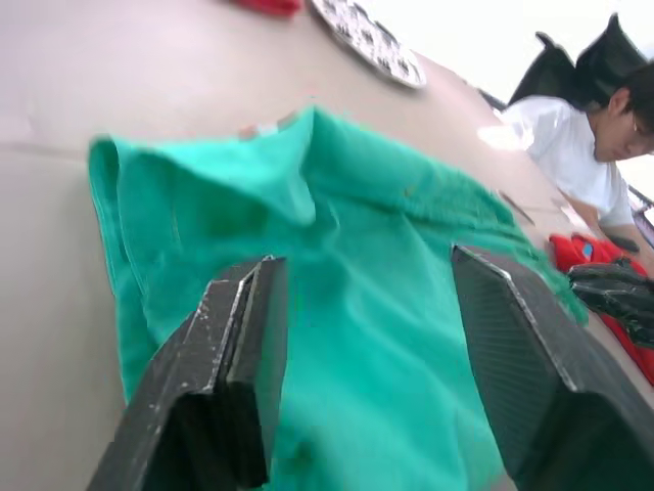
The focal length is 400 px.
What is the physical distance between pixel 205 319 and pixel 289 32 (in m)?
0.459

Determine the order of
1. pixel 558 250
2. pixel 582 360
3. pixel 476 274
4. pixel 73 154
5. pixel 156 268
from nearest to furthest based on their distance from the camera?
pixel 582 360 → pixel 476 274 → pixel 156 268 → pixel 73 154 → pixel 558 250

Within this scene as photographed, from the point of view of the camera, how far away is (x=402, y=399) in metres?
0.167

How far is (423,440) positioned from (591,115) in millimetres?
1019

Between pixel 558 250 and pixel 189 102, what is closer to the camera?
pixel 189 102

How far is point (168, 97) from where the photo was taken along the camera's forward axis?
0.257m

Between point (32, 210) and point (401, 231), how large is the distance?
0.195 metres

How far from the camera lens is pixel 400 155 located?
0.839 ft

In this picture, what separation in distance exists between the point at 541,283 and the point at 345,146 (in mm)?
176

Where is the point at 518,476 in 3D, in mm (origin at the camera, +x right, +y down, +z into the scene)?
(32, 39, 65)

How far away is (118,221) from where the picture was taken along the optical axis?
14.7 centimetres

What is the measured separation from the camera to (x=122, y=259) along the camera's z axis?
140mm

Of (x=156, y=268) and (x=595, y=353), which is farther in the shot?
(x=156, y=268)

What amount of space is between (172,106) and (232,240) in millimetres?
137

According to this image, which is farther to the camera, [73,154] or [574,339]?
[73,154]

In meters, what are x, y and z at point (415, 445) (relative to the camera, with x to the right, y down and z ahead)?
(0.035, 0.079, 0.153)

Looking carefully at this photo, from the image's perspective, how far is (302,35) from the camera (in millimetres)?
471

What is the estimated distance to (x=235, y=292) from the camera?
0.071 meters

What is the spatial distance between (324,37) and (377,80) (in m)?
0.086

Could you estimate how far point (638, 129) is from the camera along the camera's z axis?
872 millimetres

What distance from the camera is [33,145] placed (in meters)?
0.181

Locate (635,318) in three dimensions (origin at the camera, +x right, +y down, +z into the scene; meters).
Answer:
(0.220, 0.056, 0.282)

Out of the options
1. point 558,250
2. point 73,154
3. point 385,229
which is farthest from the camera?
point 558,250
